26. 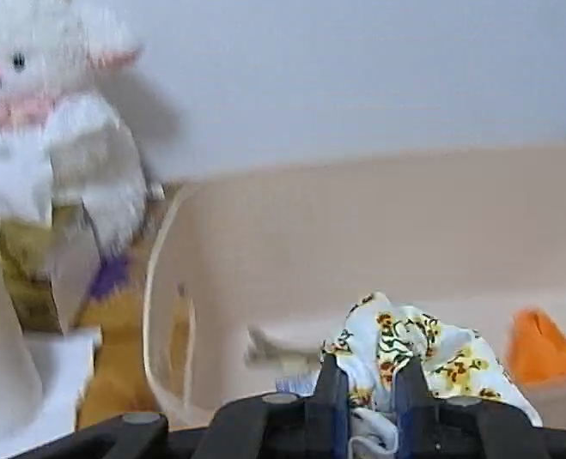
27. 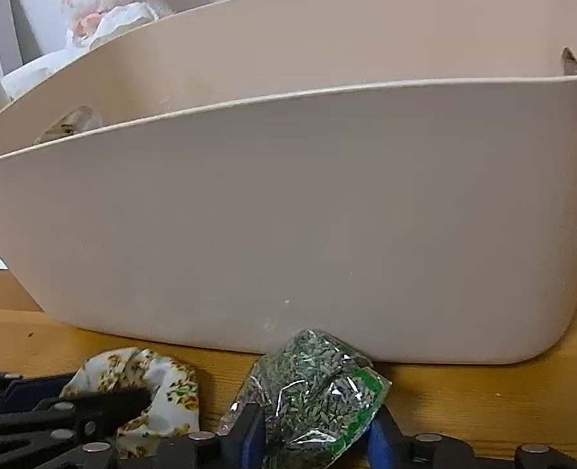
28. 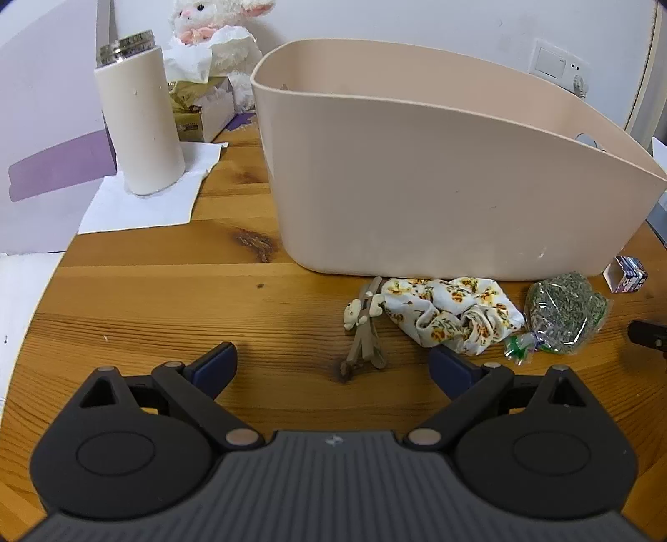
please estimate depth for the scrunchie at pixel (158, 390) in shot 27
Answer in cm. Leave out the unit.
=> 18.1
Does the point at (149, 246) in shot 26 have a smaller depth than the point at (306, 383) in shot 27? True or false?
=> False.
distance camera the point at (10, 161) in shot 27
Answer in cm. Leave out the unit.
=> 15.0
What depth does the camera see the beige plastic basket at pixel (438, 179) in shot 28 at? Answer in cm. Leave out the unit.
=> 12.6
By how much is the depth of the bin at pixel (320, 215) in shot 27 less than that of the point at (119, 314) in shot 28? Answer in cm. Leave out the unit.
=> 4.2
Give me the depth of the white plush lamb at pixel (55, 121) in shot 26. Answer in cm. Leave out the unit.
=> 47.2
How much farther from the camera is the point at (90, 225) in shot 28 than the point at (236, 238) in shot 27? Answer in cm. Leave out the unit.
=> 8.1
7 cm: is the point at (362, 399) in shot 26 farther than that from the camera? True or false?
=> True.
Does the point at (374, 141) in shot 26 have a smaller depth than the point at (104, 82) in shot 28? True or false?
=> False.
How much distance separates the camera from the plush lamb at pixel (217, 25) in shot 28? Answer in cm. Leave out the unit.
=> 29.7
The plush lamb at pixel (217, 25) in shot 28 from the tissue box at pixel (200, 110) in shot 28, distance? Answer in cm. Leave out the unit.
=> 15.5
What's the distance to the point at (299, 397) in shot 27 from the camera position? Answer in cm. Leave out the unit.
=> 13.2
